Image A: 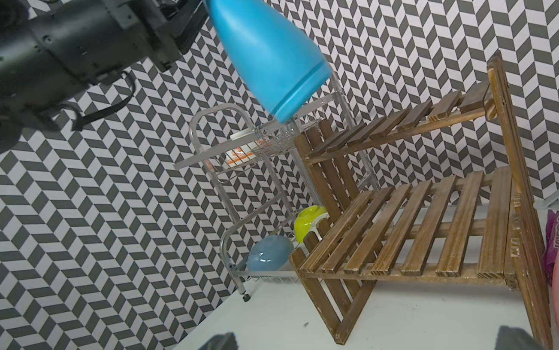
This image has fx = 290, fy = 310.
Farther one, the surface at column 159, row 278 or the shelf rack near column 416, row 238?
the surface at column 159, row 278
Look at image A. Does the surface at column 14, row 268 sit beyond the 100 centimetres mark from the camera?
nope
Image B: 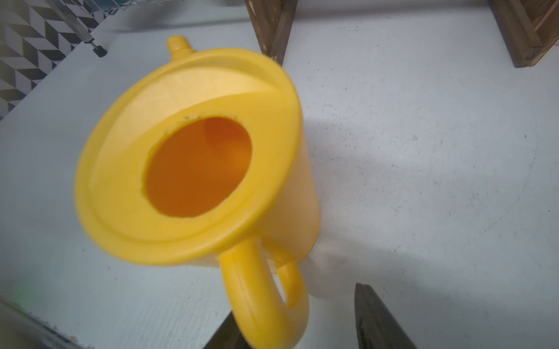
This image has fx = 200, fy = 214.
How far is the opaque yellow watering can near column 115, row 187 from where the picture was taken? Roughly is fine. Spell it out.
seven centimetres
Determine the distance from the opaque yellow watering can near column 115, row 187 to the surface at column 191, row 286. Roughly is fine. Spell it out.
thirteen centimetres
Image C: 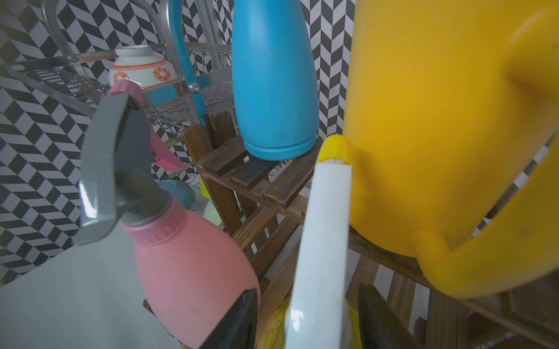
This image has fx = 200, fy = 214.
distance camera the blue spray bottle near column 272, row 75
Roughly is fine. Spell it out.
fifteen centimetres
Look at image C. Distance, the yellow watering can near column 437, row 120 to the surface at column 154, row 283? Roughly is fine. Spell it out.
eighteen centimetres
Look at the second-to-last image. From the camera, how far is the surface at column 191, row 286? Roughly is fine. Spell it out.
seventeen centimetres
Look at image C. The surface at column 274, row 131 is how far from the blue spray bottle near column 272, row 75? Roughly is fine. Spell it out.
four centimetres
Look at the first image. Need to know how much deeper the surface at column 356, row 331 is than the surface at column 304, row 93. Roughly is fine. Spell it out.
seventeen centimetres
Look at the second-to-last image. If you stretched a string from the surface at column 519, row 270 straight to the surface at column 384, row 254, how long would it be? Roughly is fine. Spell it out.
nine centimetres
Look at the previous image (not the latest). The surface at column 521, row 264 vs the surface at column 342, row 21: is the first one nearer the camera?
yep
